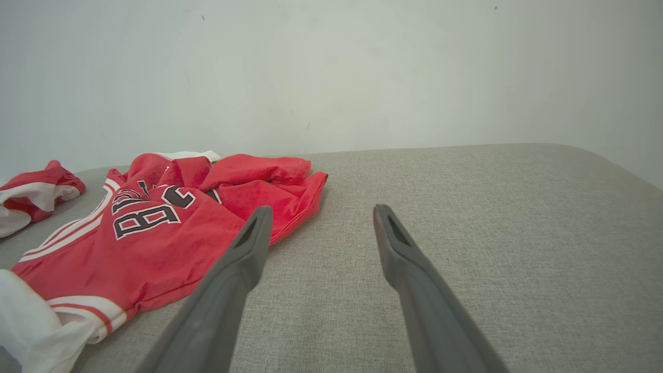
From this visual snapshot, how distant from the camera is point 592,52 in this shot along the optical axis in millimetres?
478

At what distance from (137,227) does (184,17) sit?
49.4cm

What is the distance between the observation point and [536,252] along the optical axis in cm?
21.2

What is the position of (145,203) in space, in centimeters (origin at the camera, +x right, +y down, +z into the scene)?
(-19.4, 2.0, 26.4)

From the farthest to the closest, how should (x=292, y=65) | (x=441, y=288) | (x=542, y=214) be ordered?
(x=292, y=65) > (x=542, y=214) > (x=441, y=288)

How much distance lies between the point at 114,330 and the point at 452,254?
0.273 metres

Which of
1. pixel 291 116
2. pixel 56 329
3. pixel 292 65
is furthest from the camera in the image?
pixel 291 116

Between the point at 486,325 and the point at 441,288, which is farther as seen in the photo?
the point at 486,325

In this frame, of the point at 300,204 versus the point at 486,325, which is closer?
the point at 486,325

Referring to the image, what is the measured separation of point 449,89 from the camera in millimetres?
542

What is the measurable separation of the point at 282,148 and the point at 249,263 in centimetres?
58.8

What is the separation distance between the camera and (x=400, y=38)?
0.505 meters

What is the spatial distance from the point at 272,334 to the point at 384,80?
1.701 feet

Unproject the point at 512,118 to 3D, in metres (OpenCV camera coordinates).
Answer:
(0.405, -0.145, 0.557)

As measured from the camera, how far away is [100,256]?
23.4 cm

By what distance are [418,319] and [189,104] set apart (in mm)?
700

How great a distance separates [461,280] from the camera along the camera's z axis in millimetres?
198

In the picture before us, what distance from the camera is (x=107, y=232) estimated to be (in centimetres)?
24.8

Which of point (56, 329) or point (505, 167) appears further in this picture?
point (505, 167)

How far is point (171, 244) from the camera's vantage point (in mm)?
222

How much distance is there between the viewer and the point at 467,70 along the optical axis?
0.520 metres

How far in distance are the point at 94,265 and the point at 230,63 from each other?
47.5 centimetres

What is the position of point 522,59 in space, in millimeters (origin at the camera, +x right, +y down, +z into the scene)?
(388, -251, 501)
